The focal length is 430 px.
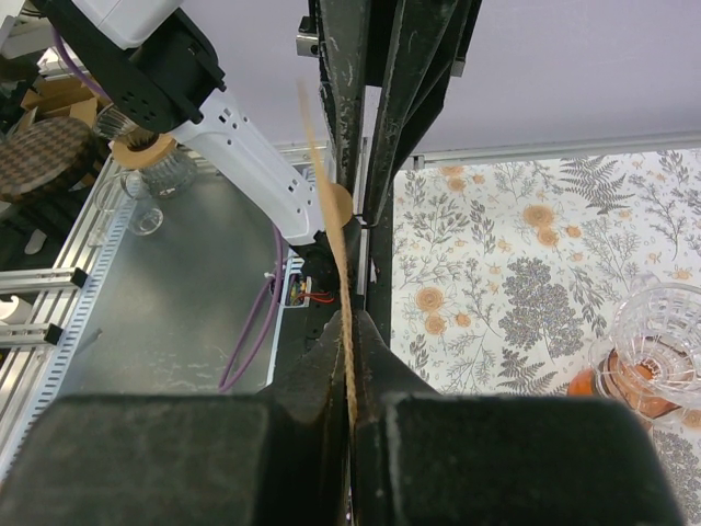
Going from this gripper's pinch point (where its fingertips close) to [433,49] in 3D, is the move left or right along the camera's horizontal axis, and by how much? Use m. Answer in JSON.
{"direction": "right", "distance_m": 0.029}

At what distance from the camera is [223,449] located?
0.031 meters

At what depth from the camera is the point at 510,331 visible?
0.576 m

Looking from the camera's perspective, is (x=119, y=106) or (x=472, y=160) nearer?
(x=119, y=106)

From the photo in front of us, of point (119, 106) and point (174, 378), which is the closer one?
point (119, 106)

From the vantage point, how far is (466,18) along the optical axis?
167mm

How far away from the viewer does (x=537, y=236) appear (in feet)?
2.119

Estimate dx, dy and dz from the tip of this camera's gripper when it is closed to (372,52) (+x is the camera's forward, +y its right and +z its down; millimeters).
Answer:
(35, 10, -113)

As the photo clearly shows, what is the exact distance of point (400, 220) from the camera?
707 millimetres

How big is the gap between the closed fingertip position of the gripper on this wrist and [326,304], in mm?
496

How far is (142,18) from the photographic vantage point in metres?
0.317

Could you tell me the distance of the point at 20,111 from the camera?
2108 mm

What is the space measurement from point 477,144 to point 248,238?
46.2cm

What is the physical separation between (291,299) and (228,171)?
10.16 inches

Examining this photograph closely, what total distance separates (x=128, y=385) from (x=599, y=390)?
61.5cm

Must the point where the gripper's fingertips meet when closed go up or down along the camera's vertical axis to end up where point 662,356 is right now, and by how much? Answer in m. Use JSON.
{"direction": "down", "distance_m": 0.063}

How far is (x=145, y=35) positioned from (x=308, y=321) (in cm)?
41.0

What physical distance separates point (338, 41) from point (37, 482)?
153 mm

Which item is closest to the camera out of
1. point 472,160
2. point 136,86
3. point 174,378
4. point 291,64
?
point 136,86

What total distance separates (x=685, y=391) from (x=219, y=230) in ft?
2.226

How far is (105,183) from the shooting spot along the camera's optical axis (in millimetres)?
875

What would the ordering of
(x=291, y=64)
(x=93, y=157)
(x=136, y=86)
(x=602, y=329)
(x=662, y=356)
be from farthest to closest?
(x=93, y=157) → (x=291, y=64) → (x=602, y=329) → (x=662, y=356) → (x=136, y=86)

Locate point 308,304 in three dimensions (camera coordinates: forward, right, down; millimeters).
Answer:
(652, -70, 55)

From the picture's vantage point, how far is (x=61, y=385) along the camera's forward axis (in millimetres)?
654

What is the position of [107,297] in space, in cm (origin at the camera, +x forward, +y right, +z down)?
(72.9, -42.3, 5.1)

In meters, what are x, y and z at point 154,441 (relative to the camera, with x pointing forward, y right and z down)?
(0.031, -0.015, 0.013)

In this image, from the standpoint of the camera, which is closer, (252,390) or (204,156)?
(204,156)
